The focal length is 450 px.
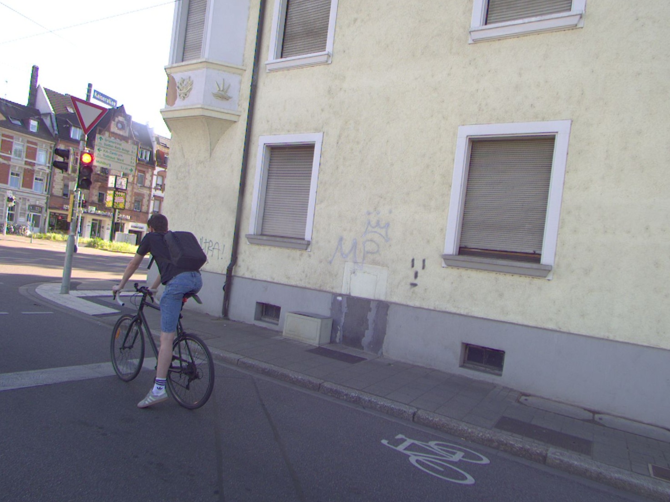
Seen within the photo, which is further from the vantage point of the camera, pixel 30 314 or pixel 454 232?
pixel 30 314

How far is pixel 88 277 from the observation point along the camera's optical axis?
14.8 meters

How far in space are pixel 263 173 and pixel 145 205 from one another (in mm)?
63177

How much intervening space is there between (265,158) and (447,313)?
183 inches

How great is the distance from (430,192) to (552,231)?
1857 mm

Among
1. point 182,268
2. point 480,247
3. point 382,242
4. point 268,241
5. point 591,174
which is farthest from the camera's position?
point 268,241

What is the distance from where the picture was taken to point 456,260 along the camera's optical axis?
663 cm

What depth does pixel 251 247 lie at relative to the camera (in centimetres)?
890

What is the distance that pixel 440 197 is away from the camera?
22.8 ft

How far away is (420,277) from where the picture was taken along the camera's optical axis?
277 inches

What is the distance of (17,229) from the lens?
2054 inches

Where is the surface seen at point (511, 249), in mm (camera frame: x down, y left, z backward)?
(-18, -2570, -6518)

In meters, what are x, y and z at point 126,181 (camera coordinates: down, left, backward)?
(-5.04, 15.69, -34.02)

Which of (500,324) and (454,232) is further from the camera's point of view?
(454,232)

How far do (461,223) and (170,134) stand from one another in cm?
693

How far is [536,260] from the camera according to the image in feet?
20.8

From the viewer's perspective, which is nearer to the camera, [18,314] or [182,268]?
[182,268]

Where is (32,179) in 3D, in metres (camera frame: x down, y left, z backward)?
(-8.14, 35.69, -53.22)

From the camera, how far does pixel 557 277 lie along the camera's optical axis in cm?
601

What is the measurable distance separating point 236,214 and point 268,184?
0.89m

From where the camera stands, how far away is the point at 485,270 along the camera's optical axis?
6.44 meters

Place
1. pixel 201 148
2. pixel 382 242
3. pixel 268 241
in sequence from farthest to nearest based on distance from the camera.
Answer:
pixel 201 148 > pixel 268 241 > pixel 382 242

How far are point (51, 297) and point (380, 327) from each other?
285 inches
